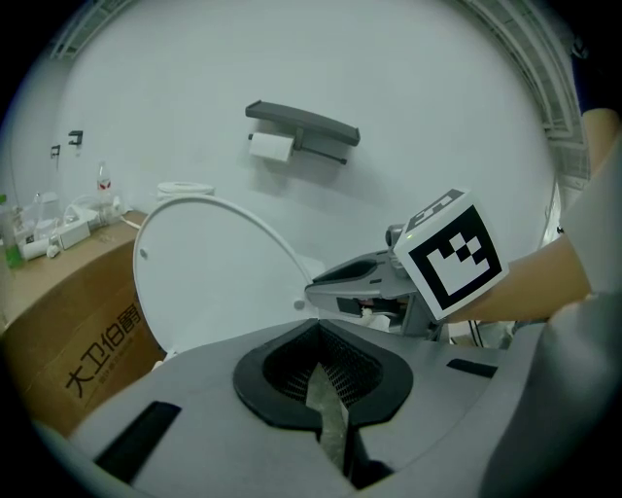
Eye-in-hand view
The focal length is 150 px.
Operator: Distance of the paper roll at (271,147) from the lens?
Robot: Roughly 30.8 centimetres
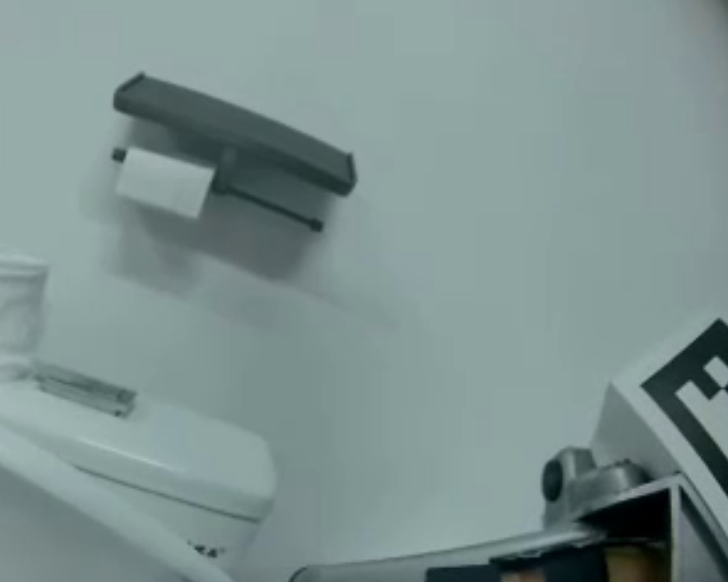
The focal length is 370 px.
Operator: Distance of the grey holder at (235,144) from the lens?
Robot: Roughly 39.8 centimetres
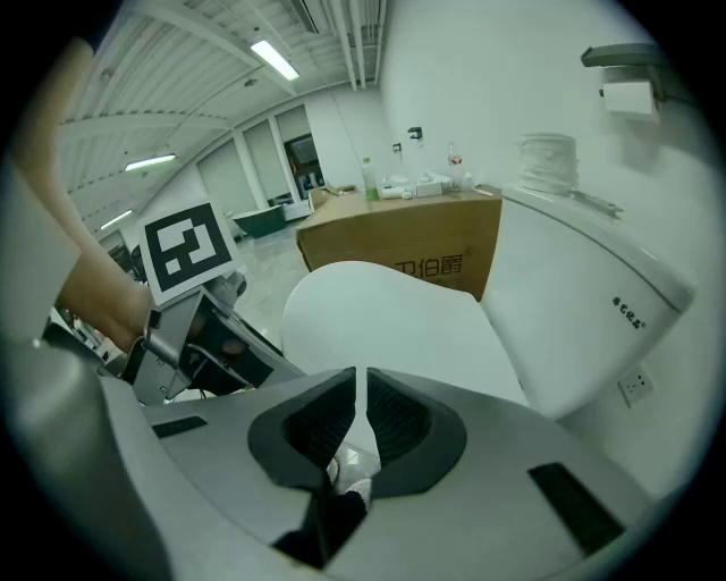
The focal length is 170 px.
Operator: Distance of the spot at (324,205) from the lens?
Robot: Roughly 77.0 centimetres
